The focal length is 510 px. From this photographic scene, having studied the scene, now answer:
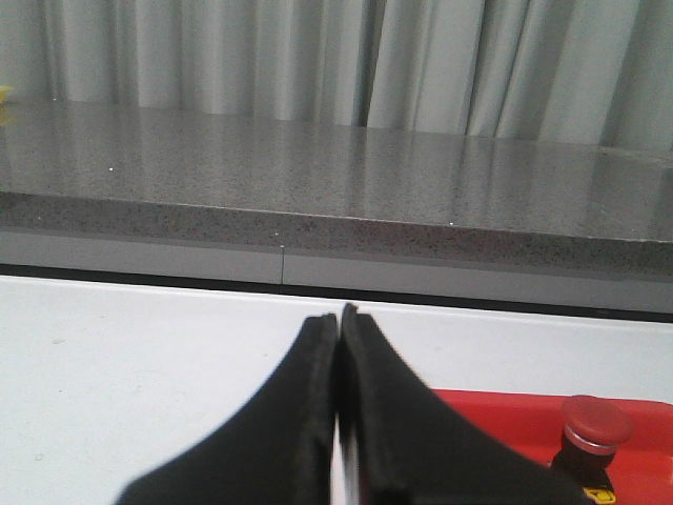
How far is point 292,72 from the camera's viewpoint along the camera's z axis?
1074 millimetres

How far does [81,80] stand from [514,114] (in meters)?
0.941

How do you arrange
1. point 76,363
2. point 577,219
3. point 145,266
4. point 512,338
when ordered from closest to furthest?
1. point 76,363
2. point 512,338
3. point 145,266
4. point 577,219

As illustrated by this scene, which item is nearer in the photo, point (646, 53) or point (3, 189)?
point (3, 189)

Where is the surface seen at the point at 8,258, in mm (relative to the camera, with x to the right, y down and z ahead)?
(-359, 32, 569)

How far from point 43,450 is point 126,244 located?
10.01 inches

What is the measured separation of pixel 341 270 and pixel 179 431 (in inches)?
10.02

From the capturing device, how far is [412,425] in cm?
7.2

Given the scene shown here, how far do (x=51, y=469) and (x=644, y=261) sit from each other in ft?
1.878

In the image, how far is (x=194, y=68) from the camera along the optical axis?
1.096 meters

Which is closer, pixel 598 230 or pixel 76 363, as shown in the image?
pixel 76 363

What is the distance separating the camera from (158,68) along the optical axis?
1.088 metres

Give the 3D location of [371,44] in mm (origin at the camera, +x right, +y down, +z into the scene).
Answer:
(74, -398, 1117)

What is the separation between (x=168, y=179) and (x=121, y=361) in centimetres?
25.1

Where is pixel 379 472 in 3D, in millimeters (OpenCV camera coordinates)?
(5, 29, 62)

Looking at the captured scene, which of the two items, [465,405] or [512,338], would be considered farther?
[512,338]

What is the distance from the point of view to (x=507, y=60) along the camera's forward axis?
112.1 cm

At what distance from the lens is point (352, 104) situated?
44.00 inches

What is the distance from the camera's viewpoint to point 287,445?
6.8cm

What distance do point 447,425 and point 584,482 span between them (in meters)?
0.287

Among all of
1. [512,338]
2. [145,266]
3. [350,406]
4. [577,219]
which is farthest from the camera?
[577,219]

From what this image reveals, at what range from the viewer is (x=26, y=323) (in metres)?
0.484

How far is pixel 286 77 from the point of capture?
107.2 centimetres
